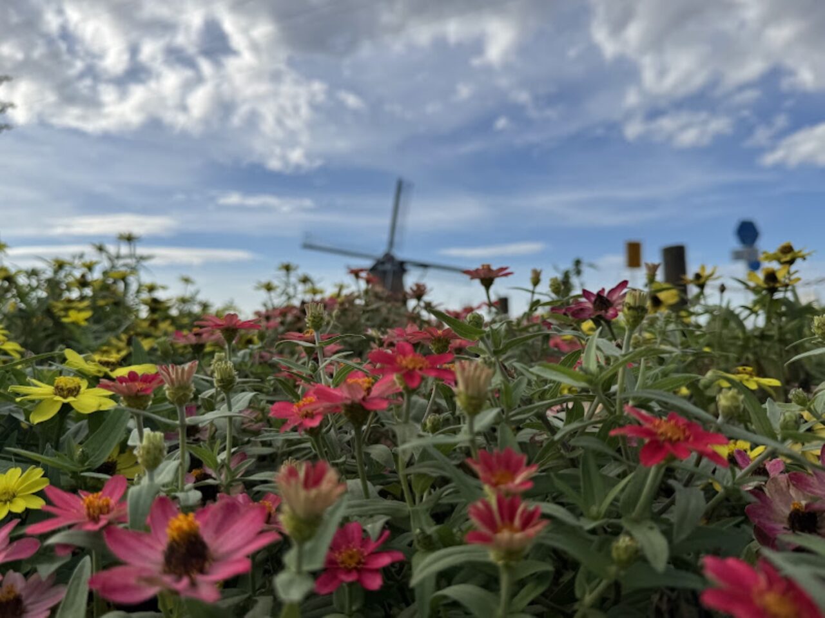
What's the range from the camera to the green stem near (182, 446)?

Depth: 31.7 cm.

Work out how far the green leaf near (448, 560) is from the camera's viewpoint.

Roughly 25.3 cm from the viewpoint.

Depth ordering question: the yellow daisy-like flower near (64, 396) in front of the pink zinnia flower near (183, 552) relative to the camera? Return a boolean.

False

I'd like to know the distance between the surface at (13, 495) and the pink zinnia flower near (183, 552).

They're about 12.1 cm apart.

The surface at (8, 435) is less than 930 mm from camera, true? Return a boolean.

True

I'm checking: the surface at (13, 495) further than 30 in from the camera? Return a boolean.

False

